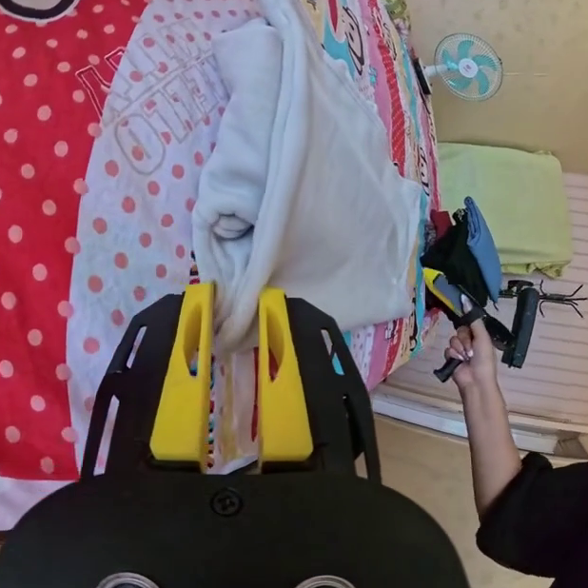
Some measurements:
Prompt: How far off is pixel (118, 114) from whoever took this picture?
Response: Estimated at 11.1 cm.

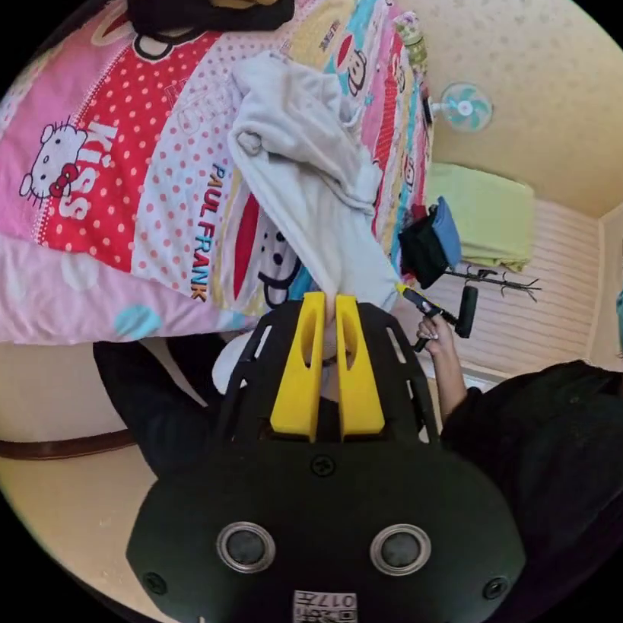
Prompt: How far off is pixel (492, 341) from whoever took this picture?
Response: Estimated at 205.4 cm.

